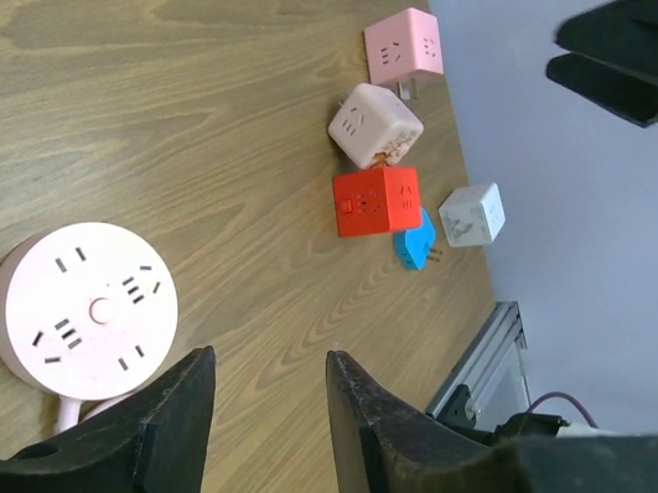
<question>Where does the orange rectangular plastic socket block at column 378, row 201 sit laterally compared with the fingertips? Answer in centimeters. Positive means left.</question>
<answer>-8.7</answer>
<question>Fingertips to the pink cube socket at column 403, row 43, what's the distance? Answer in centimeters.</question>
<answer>44.9</answer>
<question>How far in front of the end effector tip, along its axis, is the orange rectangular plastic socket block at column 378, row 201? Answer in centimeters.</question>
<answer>26.7</answer>
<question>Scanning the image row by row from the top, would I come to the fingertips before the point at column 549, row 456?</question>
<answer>yes</answer>
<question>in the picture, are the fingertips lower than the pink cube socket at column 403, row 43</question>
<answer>yes</answer>
